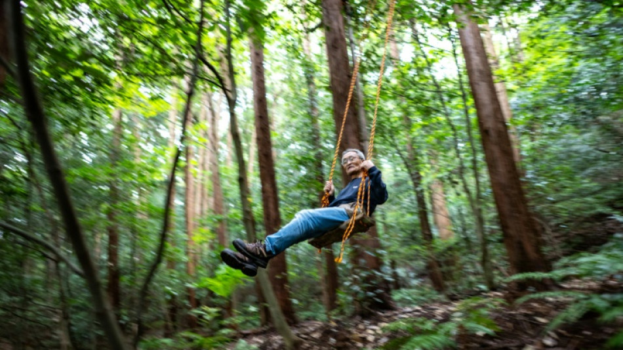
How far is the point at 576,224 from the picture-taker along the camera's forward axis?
729cm

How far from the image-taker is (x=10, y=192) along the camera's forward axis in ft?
14.6

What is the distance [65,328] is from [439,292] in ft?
21.3

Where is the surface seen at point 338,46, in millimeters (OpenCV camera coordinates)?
(397, -1912, 5918)

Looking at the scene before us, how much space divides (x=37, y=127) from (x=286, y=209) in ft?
25.8

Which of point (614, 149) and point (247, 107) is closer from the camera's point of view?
point (614, 149)

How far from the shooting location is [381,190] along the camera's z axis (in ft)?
14.4

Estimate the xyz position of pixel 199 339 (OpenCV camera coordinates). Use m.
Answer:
(-1.66, 2.44, 5.87)

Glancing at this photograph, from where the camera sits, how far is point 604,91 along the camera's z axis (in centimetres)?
757

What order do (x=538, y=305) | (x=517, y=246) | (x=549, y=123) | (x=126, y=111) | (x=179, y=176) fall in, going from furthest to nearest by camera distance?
(x=179, y=176)
(x=126, y=111)
(x=549, y=123)
(x=517, y=246)
(x=538, y=305)

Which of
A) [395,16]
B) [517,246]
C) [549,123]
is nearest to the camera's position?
[517,246]

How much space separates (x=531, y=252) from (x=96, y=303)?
498 cm

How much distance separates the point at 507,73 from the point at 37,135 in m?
8.47

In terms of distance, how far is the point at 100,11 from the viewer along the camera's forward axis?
416 centimetres

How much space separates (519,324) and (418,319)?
1077 mm

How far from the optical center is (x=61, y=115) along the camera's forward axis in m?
5.21

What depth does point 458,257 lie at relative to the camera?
8.20m

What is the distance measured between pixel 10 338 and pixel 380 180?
17.6 ft

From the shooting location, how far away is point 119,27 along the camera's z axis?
14.0 feet

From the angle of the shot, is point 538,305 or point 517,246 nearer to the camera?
point 538,305

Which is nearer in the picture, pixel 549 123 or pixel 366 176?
pixel 366 176

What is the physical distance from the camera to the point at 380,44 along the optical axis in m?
8.34

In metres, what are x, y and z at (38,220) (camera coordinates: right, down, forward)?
(-3.95, 0.66, 5.72)
